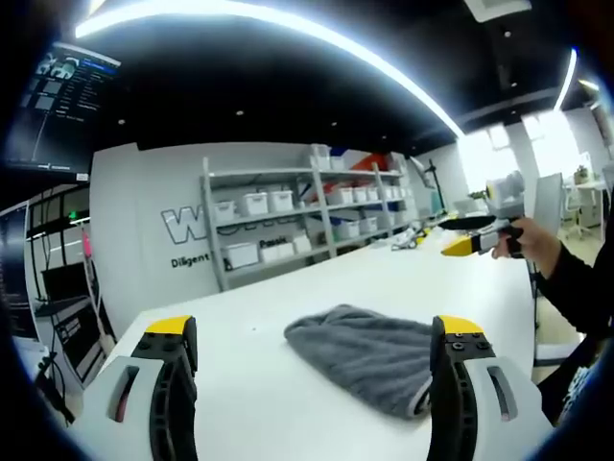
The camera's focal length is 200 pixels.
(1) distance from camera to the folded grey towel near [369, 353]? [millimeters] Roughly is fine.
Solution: 259 millimeters
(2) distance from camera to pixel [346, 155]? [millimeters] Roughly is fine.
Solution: 4373 millimeters
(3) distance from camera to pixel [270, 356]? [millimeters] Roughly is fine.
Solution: 347 millimeters
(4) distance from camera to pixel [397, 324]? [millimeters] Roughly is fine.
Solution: 314 millimeters
